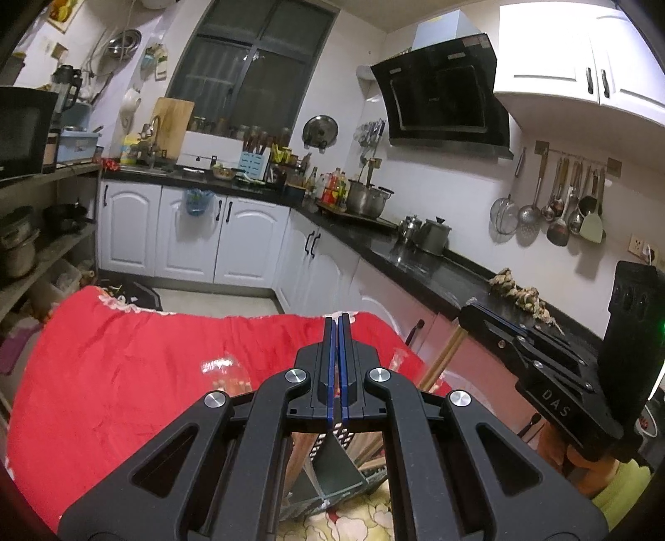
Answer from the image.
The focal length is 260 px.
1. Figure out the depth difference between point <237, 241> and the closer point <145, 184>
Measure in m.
0.40
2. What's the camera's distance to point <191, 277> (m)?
1.48
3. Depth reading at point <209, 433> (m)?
0.05
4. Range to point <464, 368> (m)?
0.50
